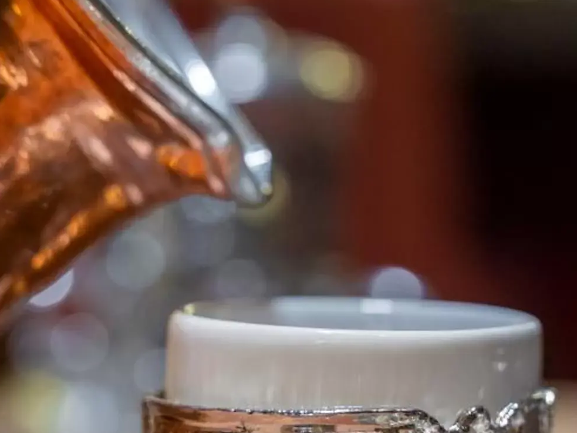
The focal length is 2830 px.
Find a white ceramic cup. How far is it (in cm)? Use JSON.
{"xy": [357, 365], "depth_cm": 43.3}
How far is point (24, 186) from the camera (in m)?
0.453
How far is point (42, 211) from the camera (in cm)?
45.8
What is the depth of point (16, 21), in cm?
44.0
